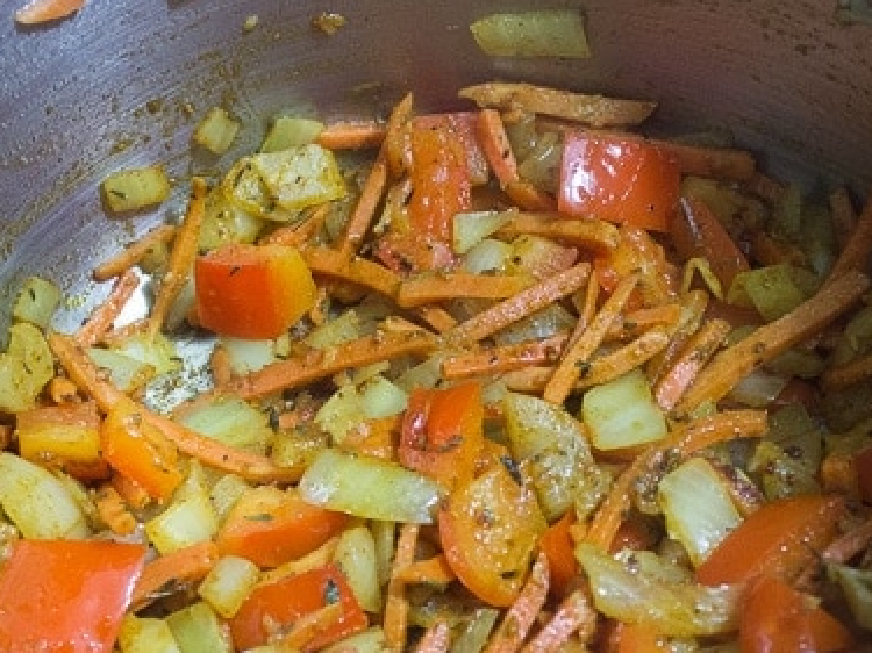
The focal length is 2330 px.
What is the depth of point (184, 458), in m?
0.342
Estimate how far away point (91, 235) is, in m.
0.370
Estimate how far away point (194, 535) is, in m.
0.333
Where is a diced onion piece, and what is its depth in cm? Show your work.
Location: (656, 596)
Opposite edges: (577, 561), (735, 623)
Apparent size = √((735 − 577)² + (623 − 561)²) = 170 px
Physical size ≈ 2.3 cm
Distance = focal length × physical size ÷ apparent size = 2330 × 2.3 ÷ 170 = 31.5 cm
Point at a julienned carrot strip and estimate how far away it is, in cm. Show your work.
Location: (161, 421)
Opposite edges: (47, 342), (291, 479)
Apparent size = √((291 − 47)² + (479 − 342)²) = 280 px
Physical size ≈ 4.1 cm
Distance = focal length × physical size ÷ apparent size = 2330 × 4.1 ÷ 280 = 34.1 cm
